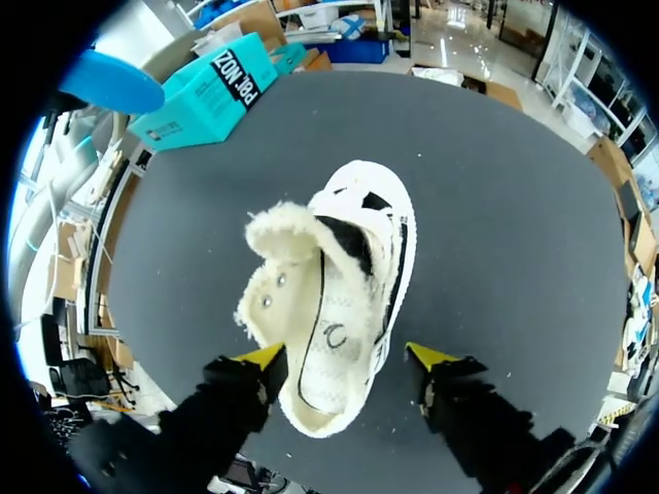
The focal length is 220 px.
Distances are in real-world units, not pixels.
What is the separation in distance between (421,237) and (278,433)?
282mm

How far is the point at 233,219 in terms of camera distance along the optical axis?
10.23 inches

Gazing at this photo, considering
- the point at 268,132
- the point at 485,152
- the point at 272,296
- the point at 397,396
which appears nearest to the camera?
the point at 272,296

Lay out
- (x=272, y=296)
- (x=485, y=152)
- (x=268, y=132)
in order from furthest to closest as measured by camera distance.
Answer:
(x=268, y=132) > (x=485, y=152) > (x=272, y=296)

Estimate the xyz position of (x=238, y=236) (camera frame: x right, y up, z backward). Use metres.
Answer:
(-0.135, 0.034, -0.252)

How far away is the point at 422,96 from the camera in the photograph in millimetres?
257

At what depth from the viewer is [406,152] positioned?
0.774 ft

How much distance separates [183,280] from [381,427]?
0.33m

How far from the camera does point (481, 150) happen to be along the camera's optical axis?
220 mm

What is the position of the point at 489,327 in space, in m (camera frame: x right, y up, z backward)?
(0.151, -0.067, -0.180)

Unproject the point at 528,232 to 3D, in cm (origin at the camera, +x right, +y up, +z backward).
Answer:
(22.4, 3.7, -18.9)

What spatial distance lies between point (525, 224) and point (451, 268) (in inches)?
4.89

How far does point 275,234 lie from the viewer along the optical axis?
91 millimetres

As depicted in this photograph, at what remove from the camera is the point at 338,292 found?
0.20m

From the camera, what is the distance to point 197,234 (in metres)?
0.27

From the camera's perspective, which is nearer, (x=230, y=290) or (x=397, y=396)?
(x=397, y=396)

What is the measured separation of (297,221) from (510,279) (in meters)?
0.23

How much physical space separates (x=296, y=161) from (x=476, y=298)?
273 mm

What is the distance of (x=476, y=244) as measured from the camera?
0.20 meters

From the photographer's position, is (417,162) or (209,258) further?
(209,258)

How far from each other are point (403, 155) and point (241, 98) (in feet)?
1.07

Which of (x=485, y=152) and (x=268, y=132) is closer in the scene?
(x=485, y=152)

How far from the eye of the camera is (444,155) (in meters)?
0.23
